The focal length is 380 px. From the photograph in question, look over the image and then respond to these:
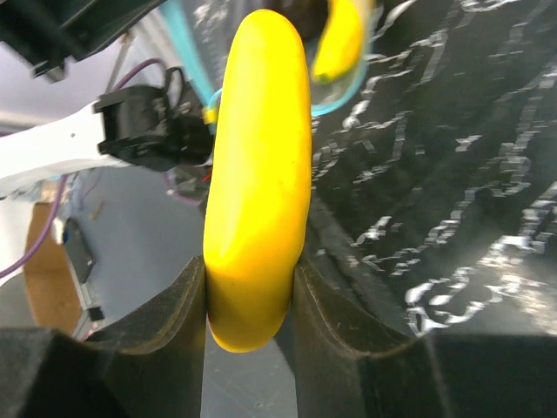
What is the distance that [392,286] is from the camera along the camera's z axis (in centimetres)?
34.0

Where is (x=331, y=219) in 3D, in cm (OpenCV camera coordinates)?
(5.2, 1.1, 38.3)

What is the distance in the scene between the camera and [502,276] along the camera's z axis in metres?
0.28

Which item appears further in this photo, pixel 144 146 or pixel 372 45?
pixel 144 146

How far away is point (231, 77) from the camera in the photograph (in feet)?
0.47

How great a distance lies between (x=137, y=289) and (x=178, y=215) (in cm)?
18.3

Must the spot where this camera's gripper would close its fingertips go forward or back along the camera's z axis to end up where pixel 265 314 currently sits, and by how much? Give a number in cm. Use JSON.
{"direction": "back", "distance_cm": 1.8}

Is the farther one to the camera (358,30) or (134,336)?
(358,30)

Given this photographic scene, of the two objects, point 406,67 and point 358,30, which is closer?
point 358,30

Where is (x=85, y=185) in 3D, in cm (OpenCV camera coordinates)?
(-41.1, -5.1, 77.7)

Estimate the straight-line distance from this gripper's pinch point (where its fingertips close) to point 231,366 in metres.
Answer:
0.38

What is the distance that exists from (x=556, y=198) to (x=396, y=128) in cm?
12.9

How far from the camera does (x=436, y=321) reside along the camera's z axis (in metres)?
0.32

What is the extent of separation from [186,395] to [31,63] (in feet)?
0.68

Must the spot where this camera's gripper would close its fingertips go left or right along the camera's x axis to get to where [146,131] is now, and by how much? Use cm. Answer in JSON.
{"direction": "left", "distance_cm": 12.5}

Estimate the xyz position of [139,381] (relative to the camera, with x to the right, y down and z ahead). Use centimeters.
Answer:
(-2.1, 2.6, 5.6)

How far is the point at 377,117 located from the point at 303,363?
28.1 centimetres

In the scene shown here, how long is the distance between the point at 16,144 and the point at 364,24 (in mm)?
387

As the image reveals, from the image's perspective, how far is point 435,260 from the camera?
1.037 feet

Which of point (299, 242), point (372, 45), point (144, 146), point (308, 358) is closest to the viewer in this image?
point (308, 358)

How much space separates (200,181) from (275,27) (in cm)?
38.2

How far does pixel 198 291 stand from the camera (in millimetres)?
108

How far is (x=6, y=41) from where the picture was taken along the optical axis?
0.19 metres

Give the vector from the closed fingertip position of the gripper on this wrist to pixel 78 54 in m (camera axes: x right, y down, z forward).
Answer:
(-0.109, -0.113, 0.069)

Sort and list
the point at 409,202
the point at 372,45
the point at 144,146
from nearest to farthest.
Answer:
1. the point at 409,202
2. the point at 372,45
3. the point at 144,146

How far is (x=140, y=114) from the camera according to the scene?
1.255ft

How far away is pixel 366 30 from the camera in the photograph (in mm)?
287
